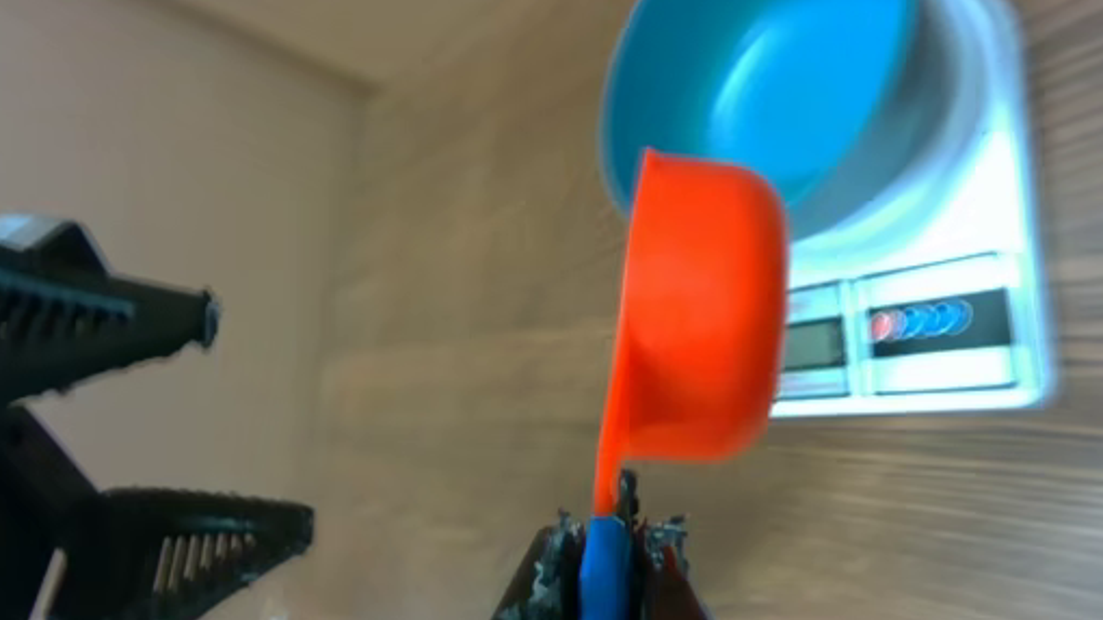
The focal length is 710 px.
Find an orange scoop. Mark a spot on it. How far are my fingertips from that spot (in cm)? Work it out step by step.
Where the fingertips would meet: at (622, 567), depth ≈ 9.5 cm
Orange scoop: at (699, 338), depth ≈ 10.4 cm
Forward = object depth − fingertip depth = 10.4 − 9.5 = 0.9 cm
Right of the fingertips ≈ 1.1 cm
Down from the fingertips ≈ -3.1 cm
Straight-line distance = √(forward² + right² + down²) = √(0.9² + 1.1² + (-3.1)²) = 3.4 cm
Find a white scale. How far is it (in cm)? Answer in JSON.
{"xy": [920, 322], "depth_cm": 30.4}
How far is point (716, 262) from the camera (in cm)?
10.8
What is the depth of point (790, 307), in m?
0.353
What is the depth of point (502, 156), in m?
0.665
